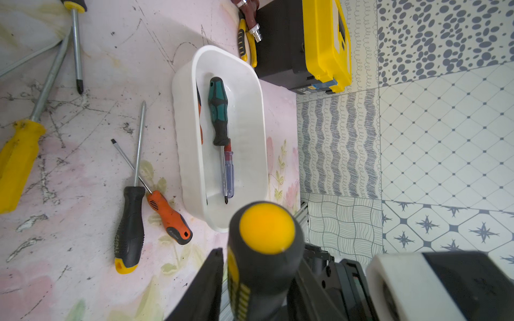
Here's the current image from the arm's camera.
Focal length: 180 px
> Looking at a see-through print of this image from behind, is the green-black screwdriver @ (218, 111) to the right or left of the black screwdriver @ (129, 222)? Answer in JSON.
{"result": "left"}
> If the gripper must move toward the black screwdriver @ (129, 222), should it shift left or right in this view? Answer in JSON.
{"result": "left"}
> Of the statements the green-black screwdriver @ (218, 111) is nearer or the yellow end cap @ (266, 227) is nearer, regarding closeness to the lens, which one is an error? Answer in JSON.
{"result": "the green-black screwdriver is nearer"}
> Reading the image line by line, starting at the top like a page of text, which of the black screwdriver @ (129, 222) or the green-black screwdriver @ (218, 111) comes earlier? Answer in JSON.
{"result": "the green-black screwdriver"}
